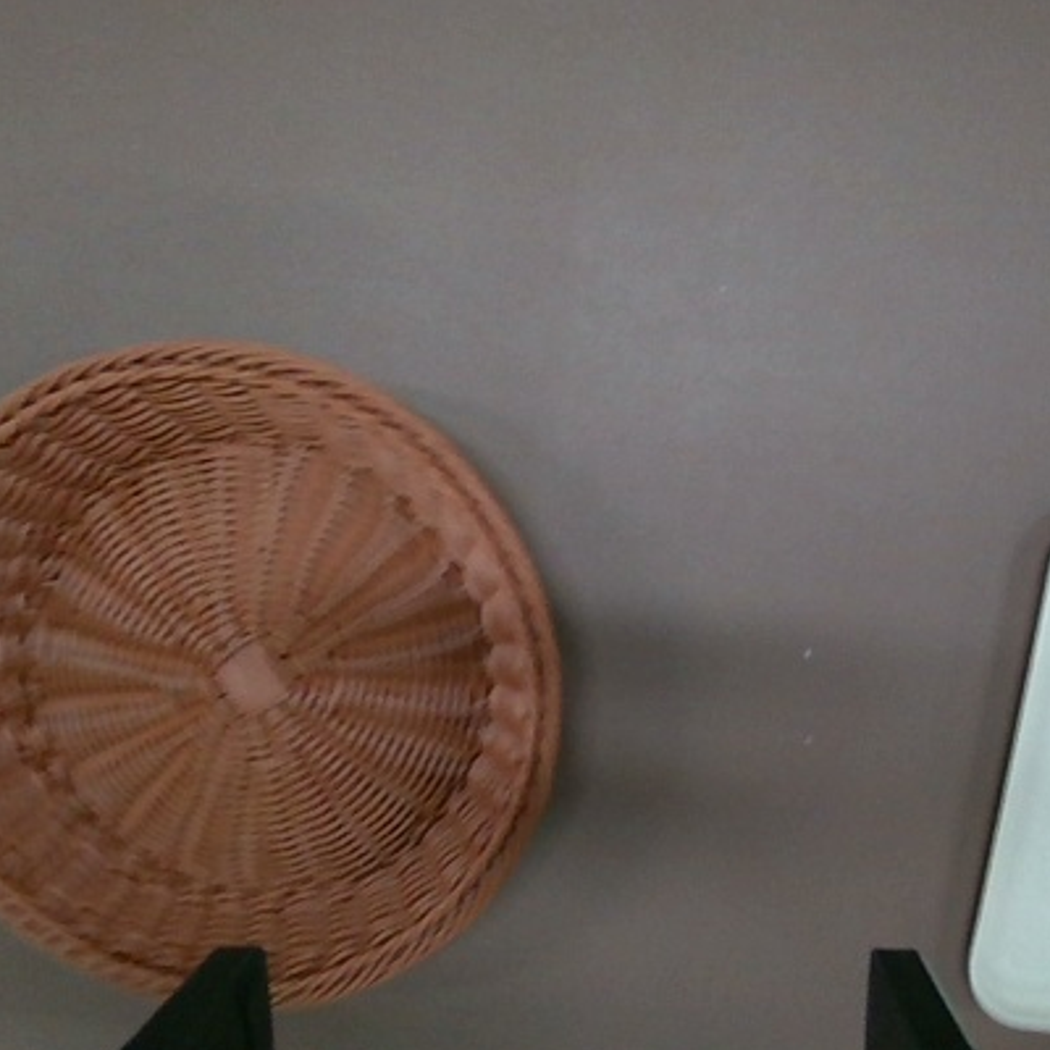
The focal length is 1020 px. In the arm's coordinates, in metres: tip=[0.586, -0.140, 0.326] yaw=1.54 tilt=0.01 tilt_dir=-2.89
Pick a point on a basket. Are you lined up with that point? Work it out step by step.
Basket: at (216, 652)
Spot straight below the gripper: (625, 643)
Error right in the image ~ -0.190 m
Error up in the image ~ -0.001 m
Image right, in the arm's axes = (cos(yaw), sin(yaw)) = (cos(1.54), sin(1.54)) = (0.031, 1.000)
Image up, in the arm's axes = (-sin(yaw), cos(yaw)) = (-1.000, 0.031)
Move = error right * image right + error up * image up = -0.190 * (0.031, 1.000) + (-0.001) * (-1.000, 0.031) = (-0.005, -0.190) m
Target = tip + move = (0.586, -0.140) + (-0.005, -0.190) = (0.581, -0.330) m
Distance to move = sqrt((-0.005)**2 + (-0.190)**2) = 0.190 m
Lined up (within 0.02 m)? 0.190 >= 0.02, so no
